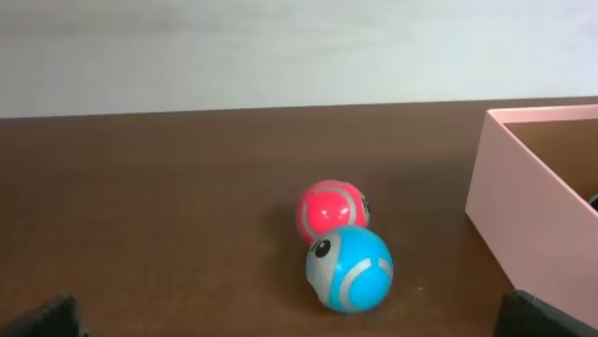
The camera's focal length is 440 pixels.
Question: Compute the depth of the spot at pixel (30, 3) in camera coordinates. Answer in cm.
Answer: 54.4 centimeters.

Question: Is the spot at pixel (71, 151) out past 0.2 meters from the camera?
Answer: Yes.

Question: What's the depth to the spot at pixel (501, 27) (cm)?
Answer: 58.1 centimeters.

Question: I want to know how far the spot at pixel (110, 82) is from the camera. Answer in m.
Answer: 0.600 meters.

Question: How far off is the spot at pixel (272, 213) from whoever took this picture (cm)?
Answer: 41.0 centimeters.

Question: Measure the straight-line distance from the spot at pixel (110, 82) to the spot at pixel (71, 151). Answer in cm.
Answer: 12.5 centimeters.

